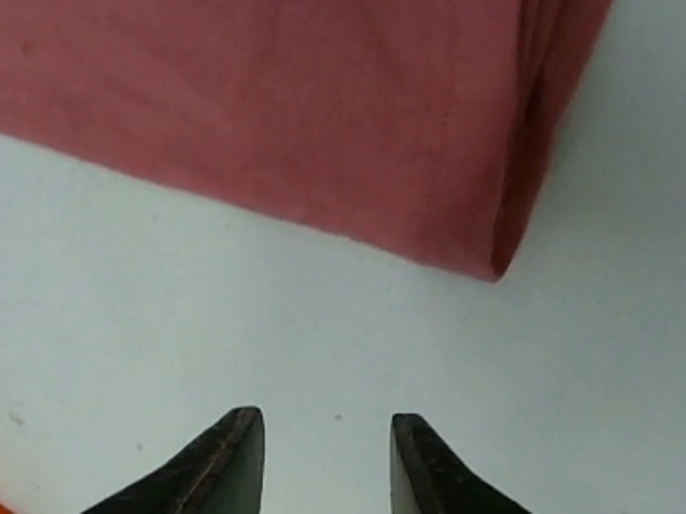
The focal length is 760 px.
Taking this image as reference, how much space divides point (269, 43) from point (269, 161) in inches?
1.24

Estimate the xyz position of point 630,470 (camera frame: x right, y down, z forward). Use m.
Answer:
(0.084, 0.062, 0.213)

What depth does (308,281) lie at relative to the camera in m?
0.228

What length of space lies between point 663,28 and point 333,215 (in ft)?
0.307

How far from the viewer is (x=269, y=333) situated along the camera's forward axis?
242 millimetres

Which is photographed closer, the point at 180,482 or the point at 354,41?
the point at 180,482

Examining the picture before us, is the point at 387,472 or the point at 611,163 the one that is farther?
the point at 387,472

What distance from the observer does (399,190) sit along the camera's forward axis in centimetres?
20.1

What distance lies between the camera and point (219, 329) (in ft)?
0.821

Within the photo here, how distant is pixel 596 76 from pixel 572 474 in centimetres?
11.7

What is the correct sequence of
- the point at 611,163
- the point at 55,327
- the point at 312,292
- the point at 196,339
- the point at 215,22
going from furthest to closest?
1. the point at 55,327
2. the point at 196,339
3. the point at 312,292
4. the point at 215,22
5. the point at 611,163

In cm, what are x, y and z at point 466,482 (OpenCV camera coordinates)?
(1.7, 3.1, 10.2)

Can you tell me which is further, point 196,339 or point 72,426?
point 72,426

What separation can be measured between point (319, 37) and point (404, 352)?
92mm

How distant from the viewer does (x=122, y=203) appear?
9.59 inches

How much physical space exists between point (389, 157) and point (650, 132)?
0.207 ft

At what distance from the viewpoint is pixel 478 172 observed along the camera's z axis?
19.0 centimetres

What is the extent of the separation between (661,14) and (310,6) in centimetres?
8.1

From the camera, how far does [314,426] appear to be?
0.826 ft

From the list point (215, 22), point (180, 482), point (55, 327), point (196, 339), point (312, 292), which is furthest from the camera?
point (55, 327)

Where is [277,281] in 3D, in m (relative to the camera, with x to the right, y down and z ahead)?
(-0.020, 0.008, 0.232)

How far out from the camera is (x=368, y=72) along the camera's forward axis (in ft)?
0.632

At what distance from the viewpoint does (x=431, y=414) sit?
0.231 metres
